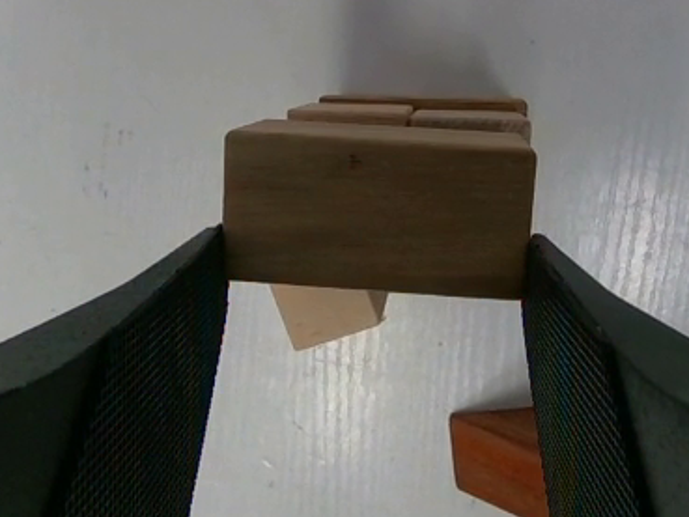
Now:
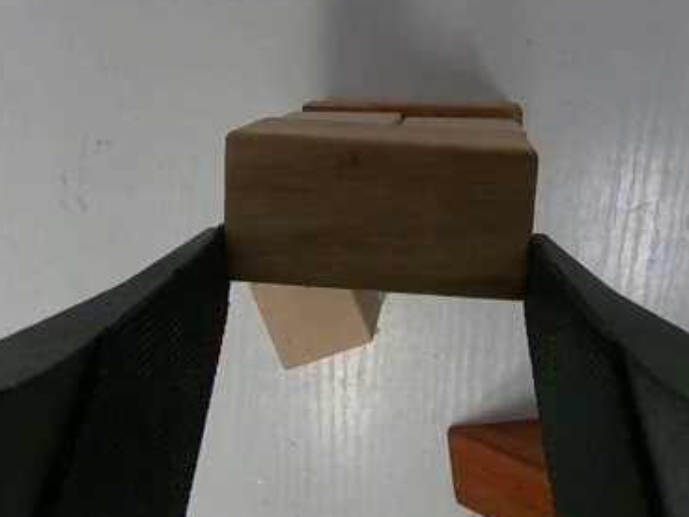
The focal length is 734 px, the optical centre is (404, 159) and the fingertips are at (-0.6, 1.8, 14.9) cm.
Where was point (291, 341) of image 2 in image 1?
[301, 323]
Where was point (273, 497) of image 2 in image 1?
[279, 480]
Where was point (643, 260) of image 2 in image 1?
[640, 254]
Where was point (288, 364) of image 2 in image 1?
[298, 345]
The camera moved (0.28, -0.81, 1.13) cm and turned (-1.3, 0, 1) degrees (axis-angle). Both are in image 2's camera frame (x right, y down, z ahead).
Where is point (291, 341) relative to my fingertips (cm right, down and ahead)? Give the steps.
Match in image 1: (301, 323)
Lens distortion: small
Without the rotation = (301, 323) rotated by (1.3, 0, -1) degrees = (304, 307)
Parallax in y = 307 - 341 = -34 px
Pixels from centre = 307 - 159 = 148 px
Depth = (focal length · move down - pixels from centre · move ahead) / parallax = (734 · (-0.81) - 148 · 1.13) / (-34) = (-594.54 - 167.24) / (-34) = -761.78 / (-34) = 22.4 cm
Right of the camera = (x - centre x) · depth / focal length = (291 - 404) · 22.4 / 734 = -3.4 cm
Down from the camera = (y - centre y) · depth / focal length = (341 - 159) · 22.4 / 734 = 5.6 cm
Offset = (right, down, depth) - fingertips = (-3.4, 5.6, 22.4) - (-0.6, 1.8, 14.9) = (-2.8, 3.8, 7.5) cm
Would the fingertips close on that exact spot? no
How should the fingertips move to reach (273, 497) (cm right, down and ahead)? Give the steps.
Match in image 1: (279, 480)
Lens distortion: small
Without the rotation = (279, 480) rotated by (1.3, 0, -1) degrees = (286, 462)
Parallax in y = 462 - 497 = -35 px
Pixels from centre = 462 - 159 = 303 px
Depth = (focal length · move down - pixels from centre · move ahead) / parallax = (734 · (-0.81) - 303 · 1.13) / (-35) = (-594.54 - 342.39) / (-35) = -936.93 / (-35) = 26.8 cm
Right of the camera ≈ -4.8 cm
Down from the camera ≈ 12.5 cm
Offset = (right, down, depth) - fingertips = (-4.8, 12.5, 26.8) - (-0.6, 1.8, 14.9) = (-4.2, 10.7, 11.9) cm
Would the fingertips close on that exact spot? no
